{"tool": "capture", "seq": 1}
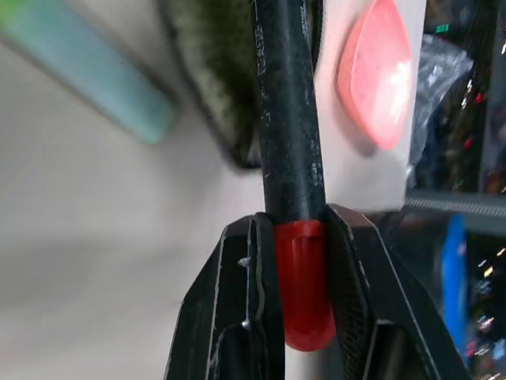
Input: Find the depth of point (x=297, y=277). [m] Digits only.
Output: 0.086
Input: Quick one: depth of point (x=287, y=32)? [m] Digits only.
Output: 0.099
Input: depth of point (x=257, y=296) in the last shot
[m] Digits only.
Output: 0.063
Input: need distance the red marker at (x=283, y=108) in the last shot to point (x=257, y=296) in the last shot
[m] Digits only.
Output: 0.055
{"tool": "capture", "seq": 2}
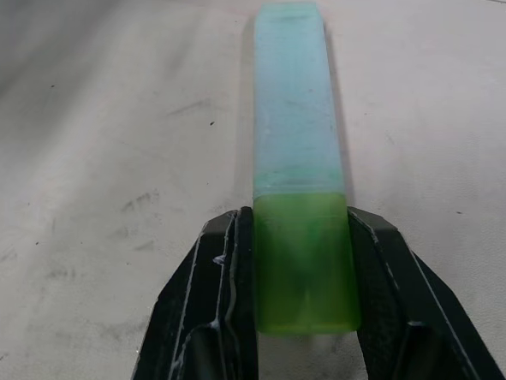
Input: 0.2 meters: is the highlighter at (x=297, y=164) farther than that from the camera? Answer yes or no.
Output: No.
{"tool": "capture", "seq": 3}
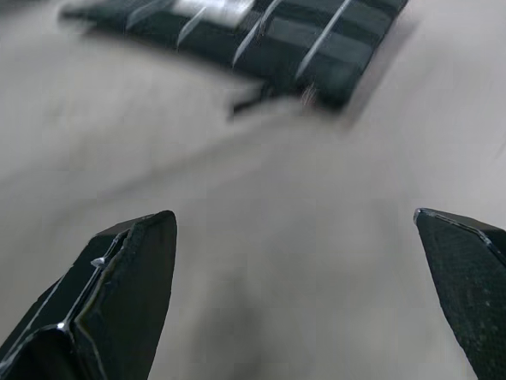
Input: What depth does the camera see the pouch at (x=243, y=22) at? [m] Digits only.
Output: 0.193
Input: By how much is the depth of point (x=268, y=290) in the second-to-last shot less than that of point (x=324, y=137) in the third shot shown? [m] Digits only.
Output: 0.088
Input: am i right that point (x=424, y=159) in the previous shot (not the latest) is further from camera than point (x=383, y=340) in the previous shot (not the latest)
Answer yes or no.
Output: Yes.
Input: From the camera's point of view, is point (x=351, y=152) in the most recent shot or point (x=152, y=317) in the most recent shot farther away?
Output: point (x=351, y=152) in the most recent shot
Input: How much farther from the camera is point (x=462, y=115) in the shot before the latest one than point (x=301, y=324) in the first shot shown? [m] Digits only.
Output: 0.037
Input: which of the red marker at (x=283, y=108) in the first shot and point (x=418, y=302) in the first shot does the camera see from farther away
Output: red marker at (x=283, y=108) in the first shot
